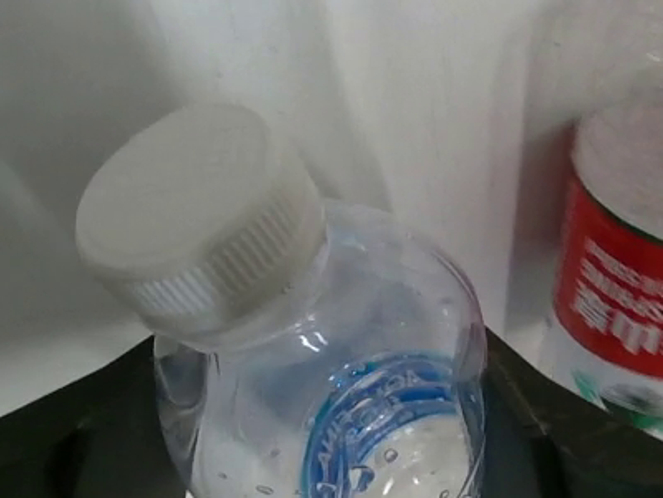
> What's the camera's distance to the spot at 322,35?
135 millimeters
> What's the camera's distance to the spot at 561,9?
156 millimeters
> What's the camera's distance to the spot at 125,394?
100 millimeters
> What's the camera's distance to the spot at 630,196?
146 millimeters
> What's the camera's distance to the spot at 285,324?
105 millimeters
> What's the camera's distance to the spot at 517,15?
152 millimeters
> distance from the spot at 125,394 to the spot at 630,196?
115 millimeters
> Give me the depth of the spot at 83,268.
146 millimeters
